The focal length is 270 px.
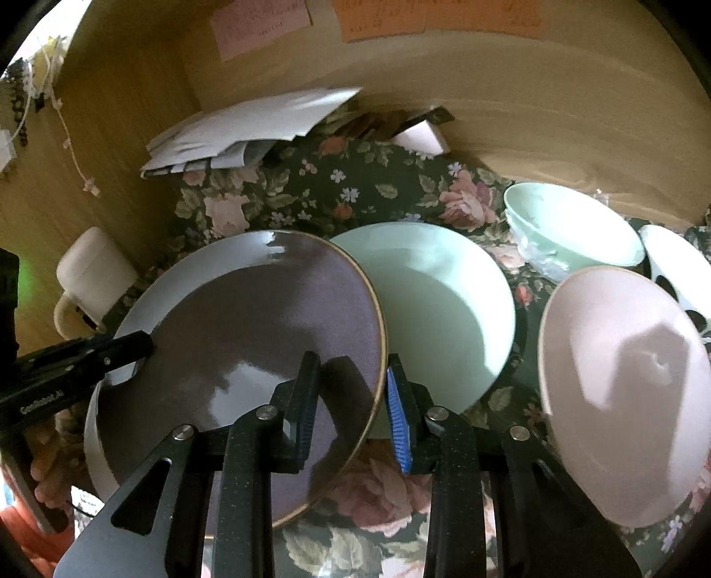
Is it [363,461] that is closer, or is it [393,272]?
[363,461]

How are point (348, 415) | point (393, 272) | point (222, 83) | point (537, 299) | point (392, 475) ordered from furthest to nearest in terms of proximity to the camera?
1. point (222, 83)
2. point (393, 272)
3. point (537, 299)
4. point (392, 475)
5. point (348, 415)

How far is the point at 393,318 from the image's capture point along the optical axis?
20.1cm

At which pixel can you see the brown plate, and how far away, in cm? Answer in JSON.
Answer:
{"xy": [249, 337], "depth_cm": 15.7}

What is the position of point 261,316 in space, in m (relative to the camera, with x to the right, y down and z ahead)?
(-0.053, 0.013, 0.163)

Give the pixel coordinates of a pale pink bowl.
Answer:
(622, 391)

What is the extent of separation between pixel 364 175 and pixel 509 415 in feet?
0.670

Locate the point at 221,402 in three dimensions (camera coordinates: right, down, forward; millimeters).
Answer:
(-70, 60, 134)

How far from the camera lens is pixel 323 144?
198 millimetres

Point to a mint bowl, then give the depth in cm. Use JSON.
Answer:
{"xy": [573, 231], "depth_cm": 20.9}

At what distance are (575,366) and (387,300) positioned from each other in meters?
0.149

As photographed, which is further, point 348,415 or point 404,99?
point 404,99

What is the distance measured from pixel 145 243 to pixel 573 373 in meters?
0.458

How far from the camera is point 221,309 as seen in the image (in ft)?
0.580

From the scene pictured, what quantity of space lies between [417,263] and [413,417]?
0.170 m

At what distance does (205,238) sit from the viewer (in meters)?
0.283

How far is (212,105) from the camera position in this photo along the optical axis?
12.22 inches

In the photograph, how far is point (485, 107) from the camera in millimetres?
206

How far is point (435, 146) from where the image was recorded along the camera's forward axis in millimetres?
205

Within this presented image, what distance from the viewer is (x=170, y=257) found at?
295 millimetres

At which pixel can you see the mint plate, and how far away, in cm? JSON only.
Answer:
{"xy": [444, 311], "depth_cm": 19.4}
